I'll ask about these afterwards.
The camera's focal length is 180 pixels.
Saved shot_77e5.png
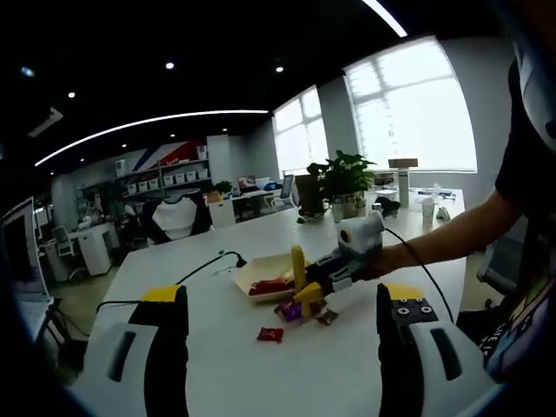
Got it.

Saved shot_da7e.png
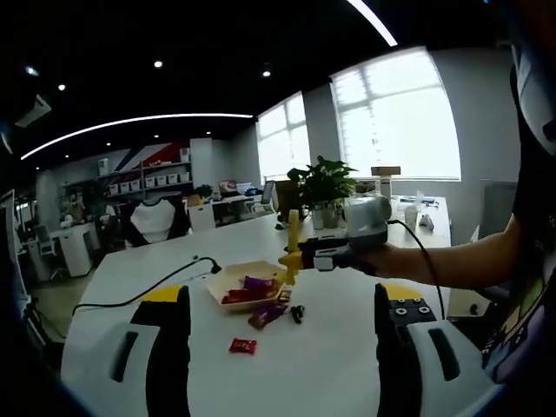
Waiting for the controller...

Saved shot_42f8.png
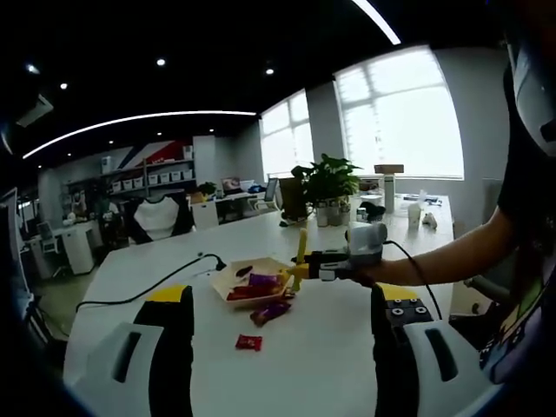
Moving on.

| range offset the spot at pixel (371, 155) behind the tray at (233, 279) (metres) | 1.7 |
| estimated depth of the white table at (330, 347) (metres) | 0.2 |
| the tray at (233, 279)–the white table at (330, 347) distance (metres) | 0.3 |
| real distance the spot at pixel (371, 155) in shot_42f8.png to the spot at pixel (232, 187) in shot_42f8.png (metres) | 2.4 |
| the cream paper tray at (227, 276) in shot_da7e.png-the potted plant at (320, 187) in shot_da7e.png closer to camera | cream paper tray |
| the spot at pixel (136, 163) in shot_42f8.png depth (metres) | 3.7 |
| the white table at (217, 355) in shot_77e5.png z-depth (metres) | 0.2 |
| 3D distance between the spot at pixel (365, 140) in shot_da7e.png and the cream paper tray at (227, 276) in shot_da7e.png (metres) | 2.4 |
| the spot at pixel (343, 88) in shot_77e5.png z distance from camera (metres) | 2.3 |
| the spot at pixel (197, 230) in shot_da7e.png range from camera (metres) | 2.6 |
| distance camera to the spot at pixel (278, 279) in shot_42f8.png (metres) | 0.4 |
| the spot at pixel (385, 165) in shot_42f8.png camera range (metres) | 1.5 |
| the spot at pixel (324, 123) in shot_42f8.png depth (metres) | 2.6 |
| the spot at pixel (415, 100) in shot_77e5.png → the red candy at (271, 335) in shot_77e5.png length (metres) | 2.6 |
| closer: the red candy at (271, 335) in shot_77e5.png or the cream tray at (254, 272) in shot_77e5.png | red candy |
